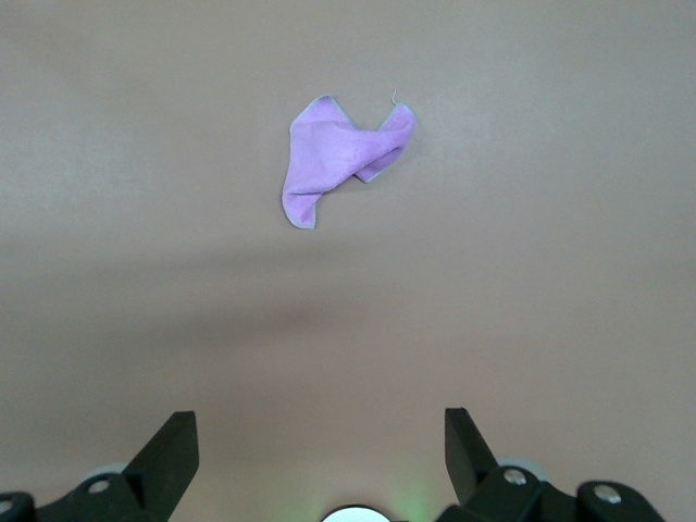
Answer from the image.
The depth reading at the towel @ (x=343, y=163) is 583 mm.
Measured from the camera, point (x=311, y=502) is 720 mm away.
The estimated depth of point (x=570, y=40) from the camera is 571 mm.
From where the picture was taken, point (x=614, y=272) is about 632 mm away.
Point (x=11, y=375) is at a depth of 680 mm.
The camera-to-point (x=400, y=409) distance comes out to 683 mm.
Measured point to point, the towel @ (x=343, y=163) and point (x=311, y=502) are 571 mm apart.
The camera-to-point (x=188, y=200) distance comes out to 624 mm.
